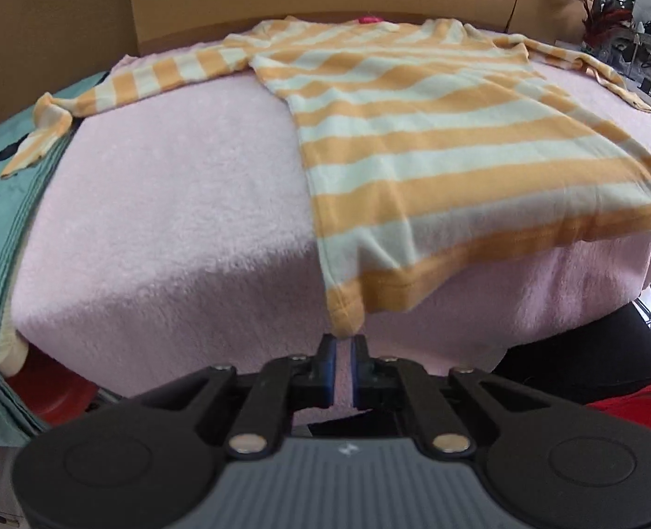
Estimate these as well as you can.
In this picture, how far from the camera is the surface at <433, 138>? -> About 199 millimeters.
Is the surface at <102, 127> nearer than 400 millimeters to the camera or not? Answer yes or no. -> yes
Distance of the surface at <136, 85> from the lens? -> 314 millimeters or so.
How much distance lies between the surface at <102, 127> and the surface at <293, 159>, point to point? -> Roughly 219 millimeters in a straight line.
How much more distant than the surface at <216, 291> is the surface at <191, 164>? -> 43 millimeters behind.
